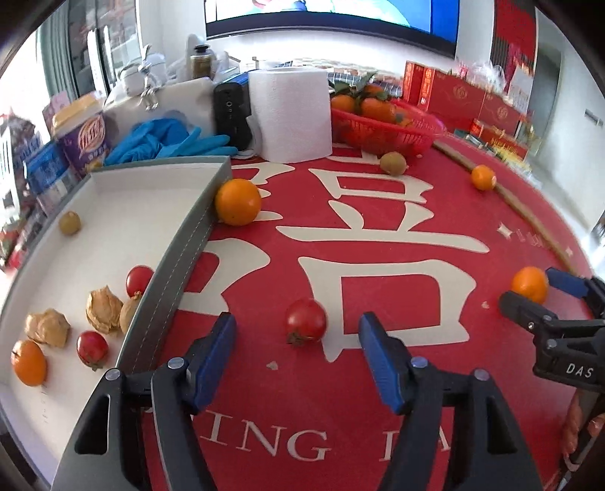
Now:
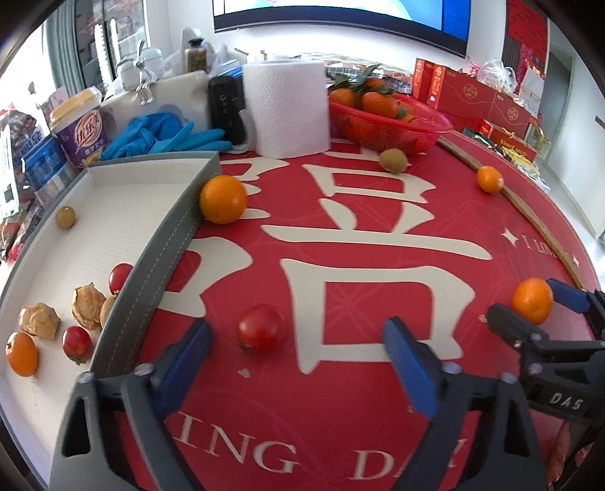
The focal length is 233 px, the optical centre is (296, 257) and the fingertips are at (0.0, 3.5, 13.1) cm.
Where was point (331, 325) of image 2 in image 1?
[350, 316]
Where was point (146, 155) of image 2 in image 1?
[153, 160]
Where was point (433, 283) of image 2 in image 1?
[438, 275]
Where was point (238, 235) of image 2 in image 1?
[254, 236]
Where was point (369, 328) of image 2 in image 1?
[385, 318]
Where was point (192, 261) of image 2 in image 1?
[209, 262]
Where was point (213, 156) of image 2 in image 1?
[226, 161]
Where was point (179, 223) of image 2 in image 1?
[196, 225]
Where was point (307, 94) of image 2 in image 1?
[312, 102]
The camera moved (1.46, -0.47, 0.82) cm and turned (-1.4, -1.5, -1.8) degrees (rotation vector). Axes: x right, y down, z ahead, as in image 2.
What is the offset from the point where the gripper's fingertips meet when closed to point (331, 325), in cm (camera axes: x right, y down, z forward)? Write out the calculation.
Same point in image 1: (350, 316)
Lens distortion: small
Corrected for the turn = (350, 316) rotated by (1.4, 1.5, 1.8) degrees = (354, 312)
Shift in x = 354 - 331 = 23 px
Pixels from centre = 354 - 296 = 58 px
Depth = (focal length * move right - pixels from centre * move ahead) / shift = (233 * 1.46 - 58 * 0.82) / 23 = (340.18 - 47.56) / 23 = 292.62 / 23 = 12.7 cm
Right of the camera = (x - centre x) * depth / focal length = (331 - 296) * 12.7 / 233 = 1.9 cm
Down from the camera = (y - centre y) * depth / focal length = (325 - 257) * 12.7 / 233 = 3.7 cm
Offset = (right, down, depth) - fingertips = (1.9, 3.7, 12.7) - (0.0, 3.5, 13.1) = (1.9, 0.2, -0.4) cm
Between the fingers? yes
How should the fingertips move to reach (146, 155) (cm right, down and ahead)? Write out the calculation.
Same point in image 1: (153, 160)
Lens distortion: too large to triangulate
Estimated depth ≈ 17.5 cm
Right of the camera ≈ -14.7 cm
Down from the camera ≈ -9.9 cm
Offset = (right, down, depth) - fingertips = (-14.7, -9.9, 17.5) - (0.0, 3.5, 13.1) = (-14.7, -13.4, 4.4) cm
Between the fingers? no
